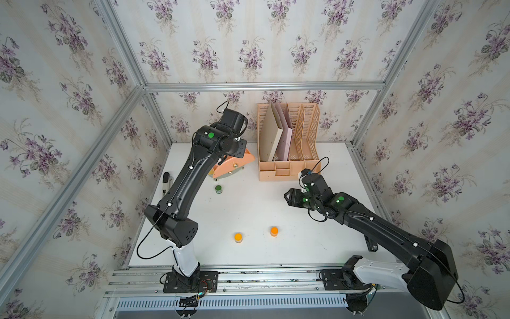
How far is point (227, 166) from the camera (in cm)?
82.7
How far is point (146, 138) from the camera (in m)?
1.017
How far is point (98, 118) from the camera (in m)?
0.714
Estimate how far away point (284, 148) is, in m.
0.967
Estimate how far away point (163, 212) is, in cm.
43.8
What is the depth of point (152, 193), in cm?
104.4
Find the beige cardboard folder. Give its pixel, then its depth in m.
(267, 143), 1.050 m
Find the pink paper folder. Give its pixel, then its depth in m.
(282, 153), 1.020 m
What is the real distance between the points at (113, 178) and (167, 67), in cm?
55.2
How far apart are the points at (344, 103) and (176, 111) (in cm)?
94.6
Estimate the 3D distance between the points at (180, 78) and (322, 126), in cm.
84.2
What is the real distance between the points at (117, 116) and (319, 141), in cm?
108.8
